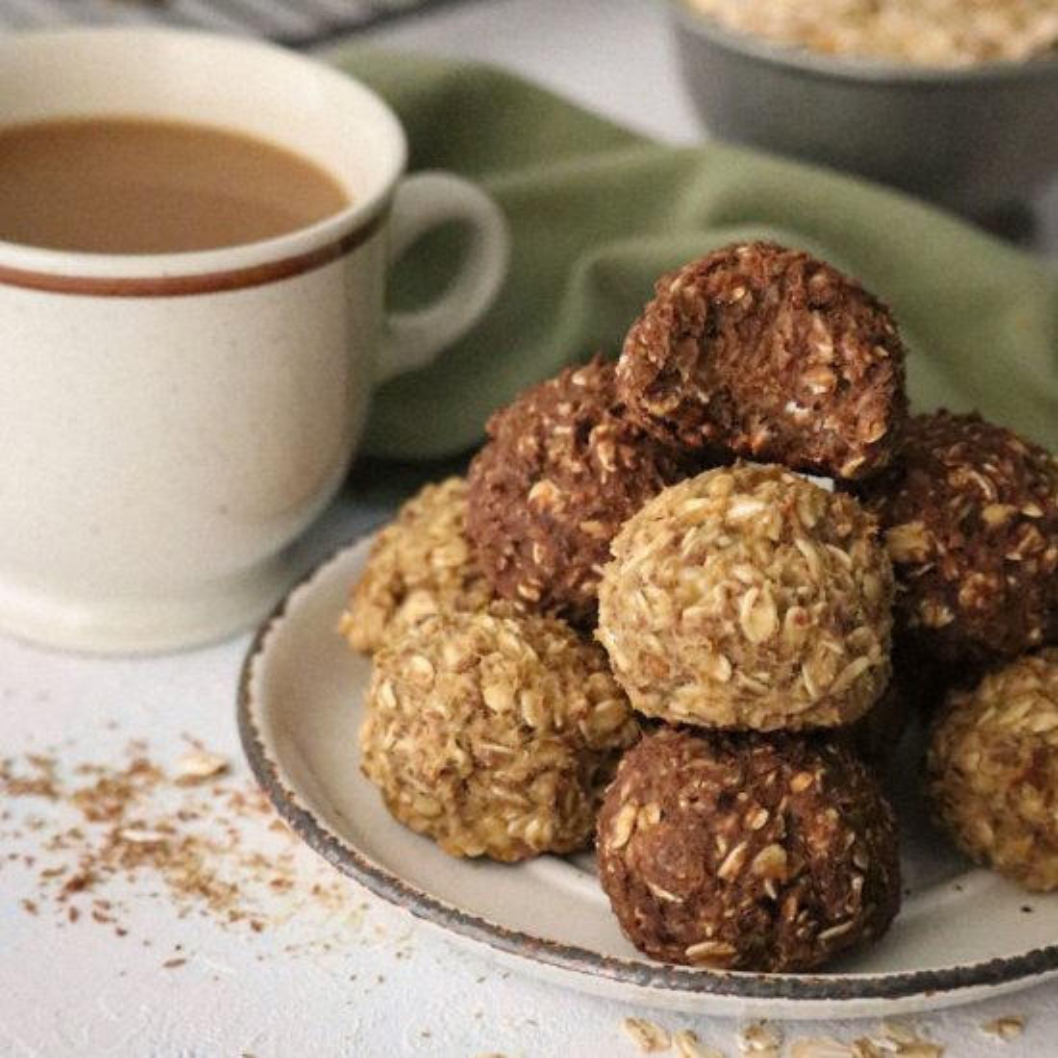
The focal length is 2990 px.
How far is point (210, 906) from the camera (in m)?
0.461
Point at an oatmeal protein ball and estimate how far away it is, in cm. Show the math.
Location: (747, 849)
Edges: (601, 830), (897, 868)
Span in pixels = sqrt((897 - 601)^2 + (868 - 830)^2) = 298 px
Actual span: about 4.3 cm
Depth = focal length * actual span / span in pixels = 2990 * 4.3 / 298 = 43.1 cm
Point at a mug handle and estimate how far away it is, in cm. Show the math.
Location: (464, 285)
Edges: (416, 368), (464, 181)
Span in pixels = sqrt((464 - 416)^2 + (368 - 181)^2) = 193 px
Actual span: about 3.6 cm
Depth = focal length * actual span / span in pixels = 2990 * 3.6 / 193 = 55.8 cm
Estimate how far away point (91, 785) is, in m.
0.487
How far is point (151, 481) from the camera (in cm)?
50.1
